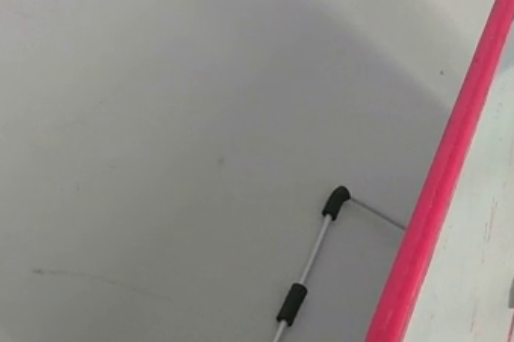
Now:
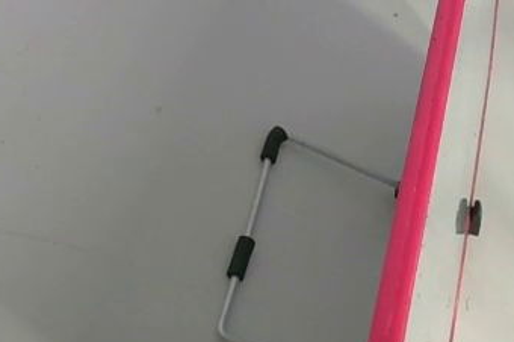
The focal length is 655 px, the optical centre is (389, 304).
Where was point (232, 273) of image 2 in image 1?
[281, 317]
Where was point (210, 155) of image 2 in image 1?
[268, 206]
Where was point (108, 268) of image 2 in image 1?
[171, 313]
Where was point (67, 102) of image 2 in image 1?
[139, 153]
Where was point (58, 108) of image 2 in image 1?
[131, 159]
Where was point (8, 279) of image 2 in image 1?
[79, 321]
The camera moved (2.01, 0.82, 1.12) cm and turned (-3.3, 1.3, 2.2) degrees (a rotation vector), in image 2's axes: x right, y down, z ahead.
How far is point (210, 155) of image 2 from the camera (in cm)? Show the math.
In image 1: (268, 206)
Lens distortion: small
With the camera's turn undone = (268, 206) rotated by (3.3, -1.3, -2.2) degrees = (247, 172)
Shift in x = 247 − 210 = 37 px
Pixels from centre = 247 − 389 = -142 px
Depth = (focal length × move right − pixels from centre × move ahead) / shift = (655 × 2.01 − (-142) × 1.12) / 37 = (1316.55 − (-159.04)) / 37 = 1475.59 / 37 = 39.9 cm
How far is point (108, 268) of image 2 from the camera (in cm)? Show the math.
In image 1: (171, 313)
Lens distortion: small
With the camera's turn undone = (171, 313) rotated by (3.3, -1.3, -2.2) degrees = (154, 284)
Shift in x = 154 − 108 = 46 px
Pixels from centre = 154 − 389 = -235 px
Depth = (focal length × move right − pixels from centre × move ahead) / shift = (655 × 2.01 − (-235) × 1.12) / 46 = (1316.55 − (-263.2)) / 46 = 1579.75 / 46 = 34.3 cm
